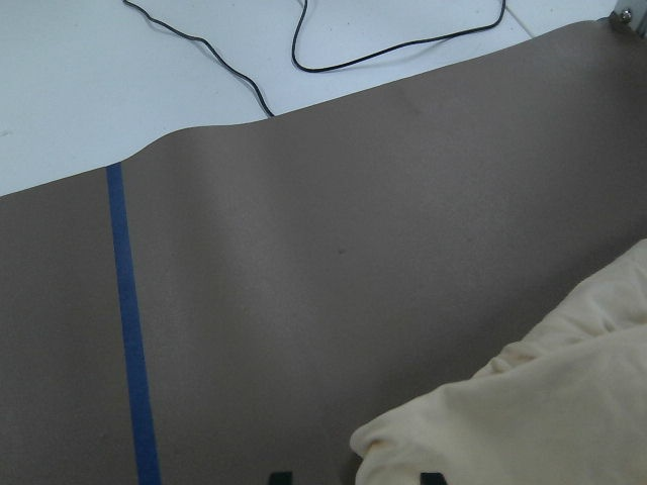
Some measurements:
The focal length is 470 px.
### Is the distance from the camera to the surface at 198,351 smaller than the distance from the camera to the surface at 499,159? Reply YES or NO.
YES

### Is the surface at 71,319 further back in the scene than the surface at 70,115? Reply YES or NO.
NO

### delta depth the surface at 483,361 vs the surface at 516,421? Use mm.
roughly 39 millimetres

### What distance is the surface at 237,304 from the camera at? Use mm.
roughly 251 millimetres

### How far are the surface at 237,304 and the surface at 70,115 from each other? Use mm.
roughly 369 millimetres

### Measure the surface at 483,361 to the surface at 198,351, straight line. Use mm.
roughly 141 millimetres

